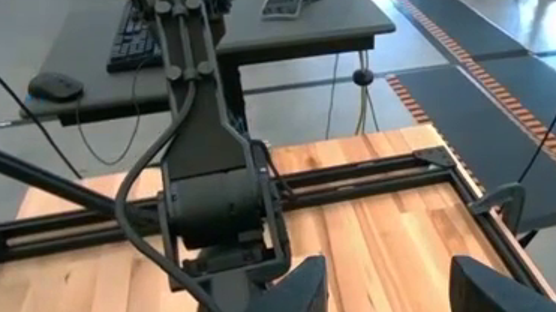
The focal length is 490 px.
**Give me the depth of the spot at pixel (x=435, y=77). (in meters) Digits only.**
2.96

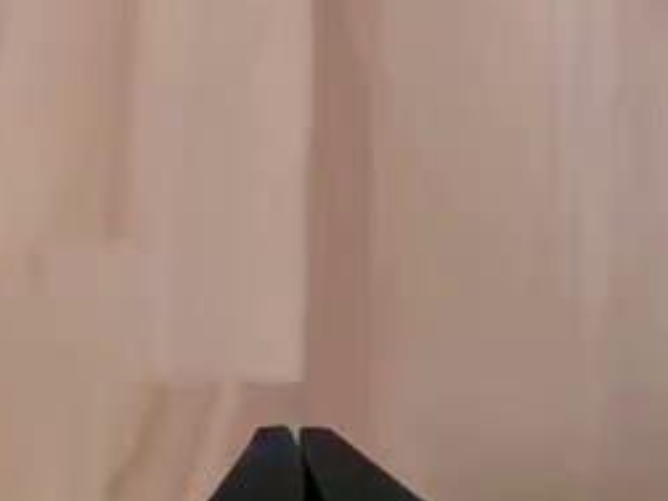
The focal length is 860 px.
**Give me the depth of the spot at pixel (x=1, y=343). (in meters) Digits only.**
0.20

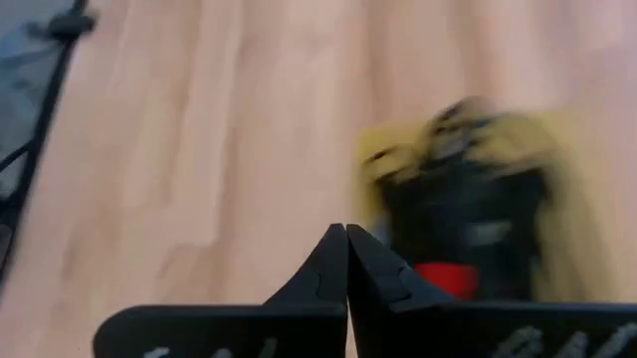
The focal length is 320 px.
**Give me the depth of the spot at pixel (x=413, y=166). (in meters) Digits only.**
0.22

